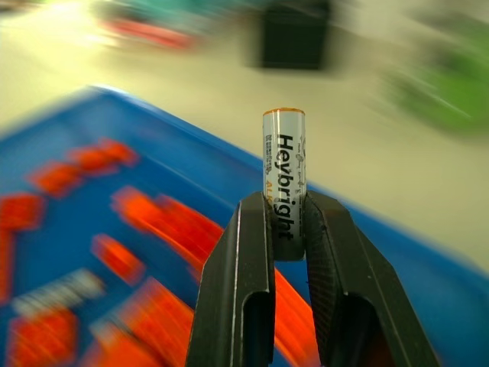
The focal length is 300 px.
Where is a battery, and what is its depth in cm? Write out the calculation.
Position in the image: (284, 129)
Edges: (283, 108), (285, 260)
Size in the image = √((285 − 283)² + (260 − 108)²) = 152 px
Physical size ≈ 4.5 cm
Depth = focal length × physical size ÷ size in the image = 300 × 4.5 ÷ 152 = 8.9 cm
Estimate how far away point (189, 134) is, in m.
0.258
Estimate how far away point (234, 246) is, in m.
0.068
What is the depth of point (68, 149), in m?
0.268
